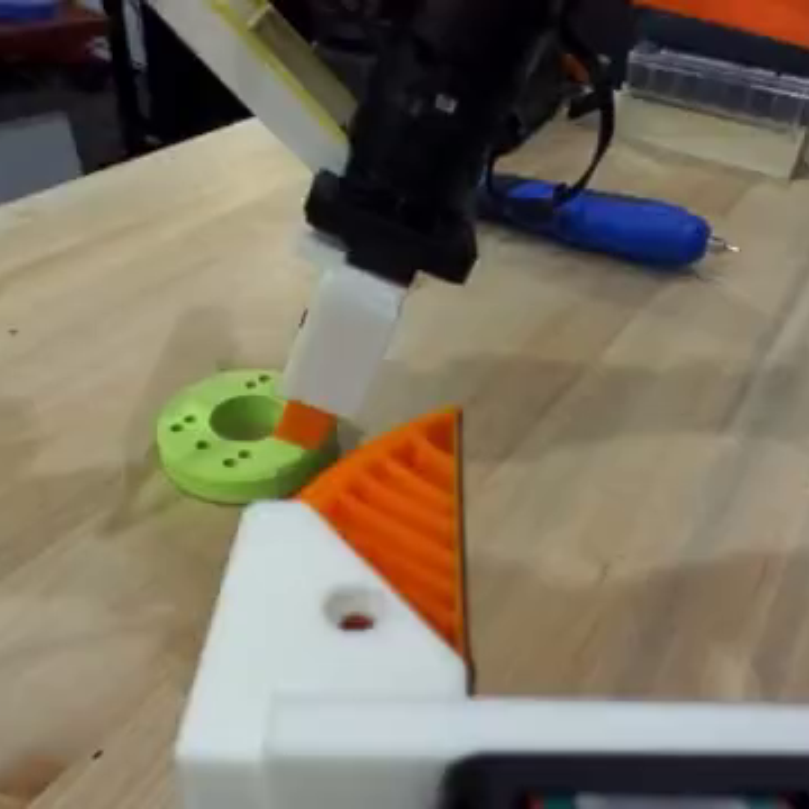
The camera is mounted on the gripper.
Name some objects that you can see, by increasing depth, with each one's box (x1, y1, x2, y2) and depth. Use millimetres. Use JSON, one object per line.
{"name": "green round disc", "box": [155, 371, 337, 503], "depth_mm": 400}
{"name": "blue electric screwdriver", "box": [479, 173, 737, 270], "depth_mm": 600}

